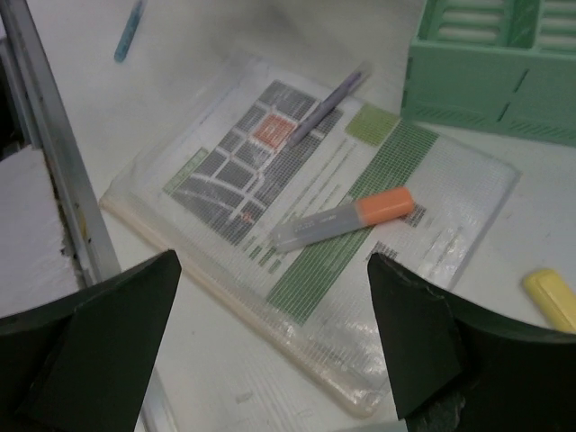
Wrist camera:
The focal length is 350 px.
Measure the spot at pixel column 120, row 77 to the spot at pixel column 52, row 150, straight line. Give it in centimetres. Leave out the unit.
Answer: 12
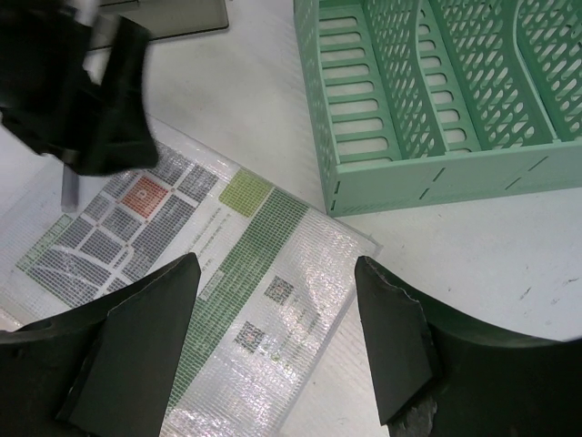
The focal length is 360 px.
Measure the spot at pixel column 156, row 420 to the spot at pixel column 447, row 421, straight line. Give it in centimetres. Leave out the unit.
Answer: 8
